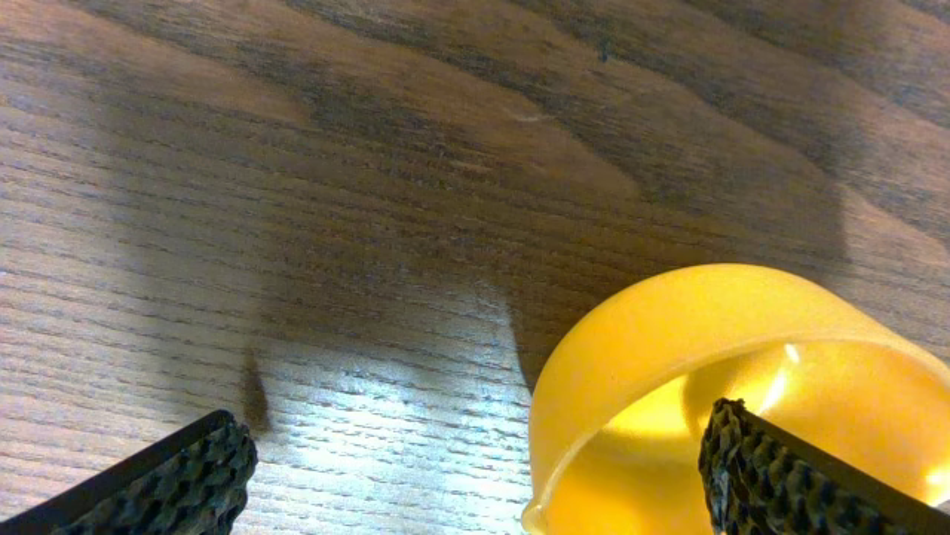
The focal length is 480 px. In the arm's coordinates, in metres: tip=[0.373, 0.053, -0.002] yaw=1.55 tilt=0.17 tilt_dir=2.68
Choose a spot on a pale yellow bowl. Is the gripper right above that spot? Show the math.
Pale yellow bowl: at (720, 332)
Going straight down, the gripper lands at: (471, 414)
Gap right in the picture ~ 0.029 m
Gap up in the picture ~ 0.035 m
Picture right, in the arm's axes = (cos(yaw), sin(yaw)) = (cos(1.55), sin(1.55)) = (0.021, 1.000)
Picture up, in the arm's axes = (-sin(yaw), cos(yaw)) = (-1.000, 0.021)
Move = gap right * picture right + gap up * picture up = 0.029 * (0.021, 1.000) + 0.035 * (-1.000, 0.021) = (-0.034, 0.030) m
New position = tip + move = (0.373, 0.053) + (-0.034, 0.030) = (0.339, 0.083) m
Length of the move = sqrt((-0.034)**2 + 0.030**2) = 0.045 m
Lined up (within 0.02 m)? 0.045 >= 0.02, so no
